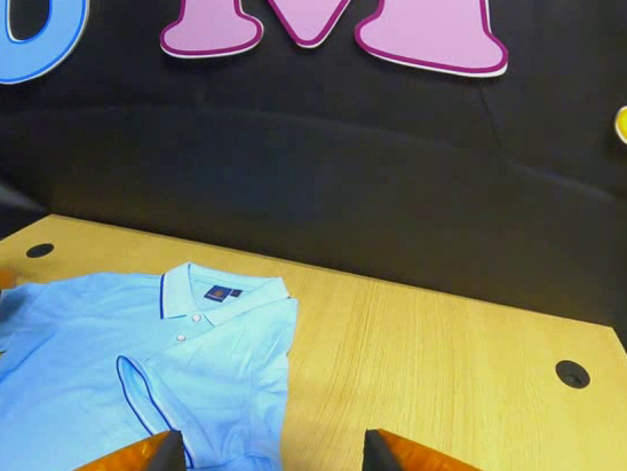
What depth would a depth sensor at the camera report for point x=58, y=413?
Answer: 239 millimetres
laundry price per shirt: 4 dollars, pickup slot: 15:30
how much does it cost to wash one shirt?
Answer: 4 dollars
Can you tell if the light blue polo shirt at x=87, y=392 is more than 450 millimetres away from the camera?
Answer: no
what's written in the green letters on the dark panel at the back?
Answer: the letters on the dark panel aren't green, they're pink and blue, and they're cut off at the top so i can't read the full text.
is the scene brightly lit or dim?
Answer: brightly lit
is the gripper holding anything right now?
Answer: no, the gripper's jaws are open and not holding anything.
